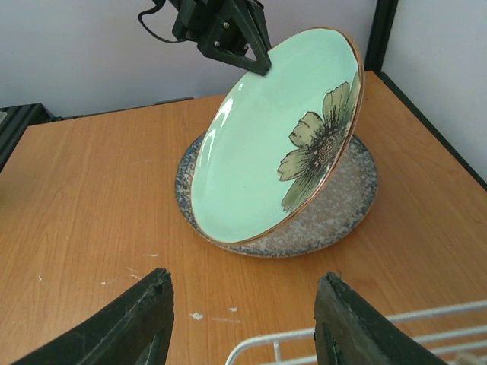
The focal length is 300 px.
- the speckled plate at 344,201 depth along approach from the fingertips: 0.253 m.
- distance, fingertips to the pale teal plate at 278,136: 0.181 m.
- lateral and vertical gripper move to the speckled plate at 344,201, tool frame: 0.123 m right / 0.125 m down.
